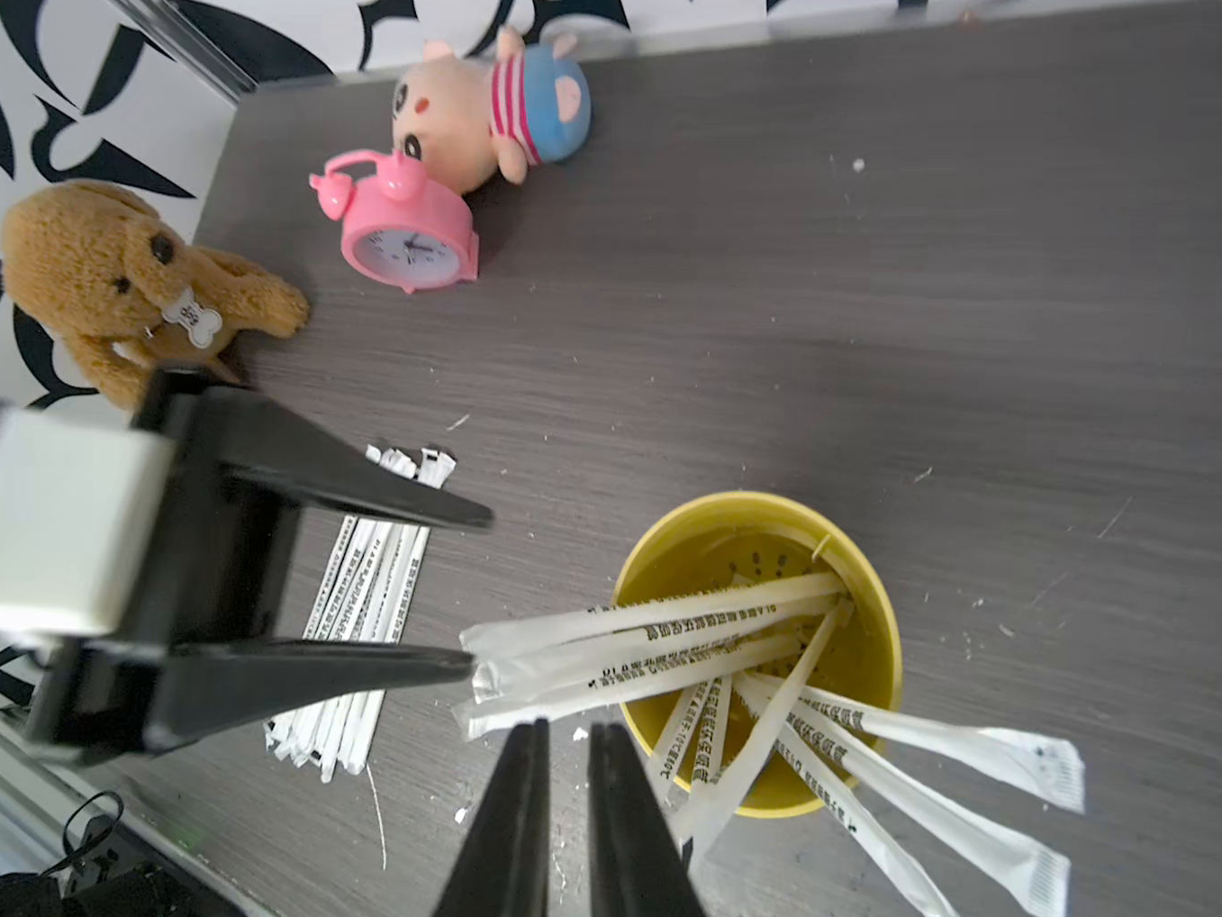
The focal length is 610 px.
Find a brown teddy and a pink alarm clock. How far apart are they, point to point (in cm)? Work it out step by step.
Brown teddy: pixel (139, 298), depth ≈ 48.1 cm
Pink alarm clock: pixel (409, 241), depth ≈ 48.8 cm
Gap in the image plane ≈ 21.6 cm
Depth gap = 48.8 - 48.1 = 0.7 cm
Straight-line distance = sqrt(gap in the image plane^2 + depth gap^2) = sqrt(21.6^2 + 0.7^2) = 21.6 cm
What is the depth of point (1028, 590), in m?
0.34
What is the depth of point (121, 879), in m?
0.48
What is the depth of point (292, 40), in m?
0.68
